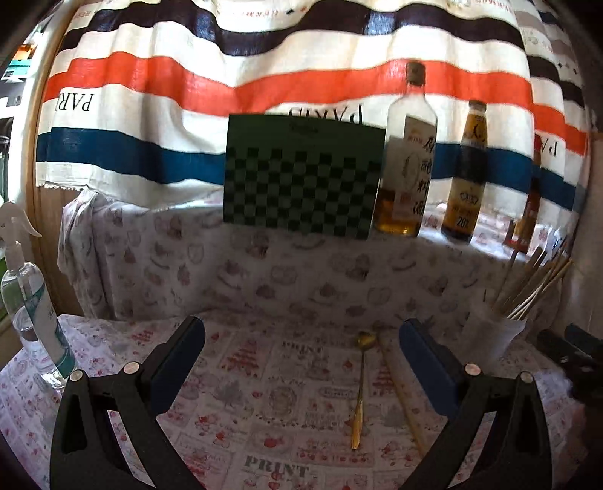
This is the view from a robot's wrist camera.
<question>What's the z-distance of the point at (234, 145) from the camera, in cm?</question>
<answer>about 23.1 centimeters</answer>
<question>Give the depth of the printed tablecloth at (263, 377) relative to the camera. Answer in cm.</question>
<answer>about 23.1 centimeters</answer>
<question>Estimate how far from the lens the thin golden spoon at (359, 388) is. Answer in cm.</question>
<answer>about 22.5 centimeters</answer>
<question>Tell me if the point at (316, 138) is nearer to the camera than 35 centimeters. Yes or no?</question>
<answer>yes</answer>
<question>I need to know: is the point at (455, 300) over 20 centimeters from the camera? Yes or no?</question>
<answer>yes</answer>
